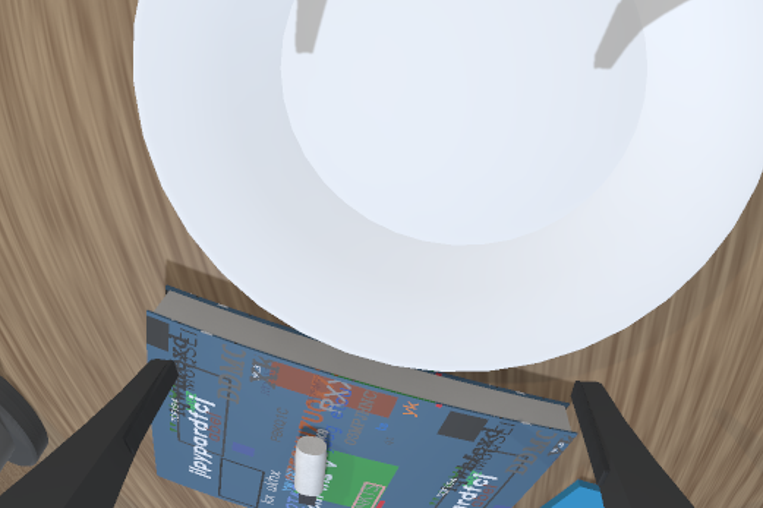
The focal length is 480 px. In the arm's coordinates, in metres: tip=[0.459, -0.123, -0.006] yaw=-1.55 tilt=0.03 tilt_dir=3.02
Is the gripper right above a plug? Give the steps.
Plug: pixel (309, 469)
Where the gripper would land: (394, 214)
Gap right in the picture ≈ -0.036 m
Gap up in the picture ≈ -0.108 m
Picture right, in the arm's axes = (cos(yaw), sin(yaw)) = (cos(-1.55), sin(-1.55)) = (0.021, -1.000)
Picture up, in the arm's axes = (-sin(yaw), cos(yaw)) = (1.000, 0.021)
Move = gap right * picture right + gap up * picture up = -0.036 * (0.021, -1.000) + (-0.108) * (1.000, 0.021) = (-0.109, 0.034) m
Target = tip + move = (0.459, -0.123) + (-0.109, 0.034) = (0.350, -0.089) m
Length of the move = sqrt((-0.109)^2 + 0.034^2) = 0.114 m
Lined up (within 0.02 m)? 0.114 >= 0.02, so no
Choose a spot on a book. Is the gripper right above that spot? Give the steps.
Book: pixel (340, 403)
Where the gripper would land: (394, 214)
Gap right in the picture ≈ -0.021 m
Gap up in the picture ≈ -0.075 m
Picture right, in the arm's axes = (cos(yaw), sin(yaw)) = (cos(-1.55), sin(-1.55)) = (0.021, -1.000)
Picture up, in the arm's axes = (-sin(yaw), cos(yaw)) = (1.000, 0.021)
Move = gap right * picture right + gap up * picture up = -0.021 * (0.021, -1.000) + (-0.075) * (1.000, 0.021) = (-0.075, 0.019) m
Target = tip + move = (0.459, -0.123) + (-0.075, 0.019) = (0.384, -0.104) m
Length of the move = sqrt((-0.075)^2 + 0.019^2) = 0.077 m
Lined up (within 0.02 m)? 0.077 >= 0.02, so no
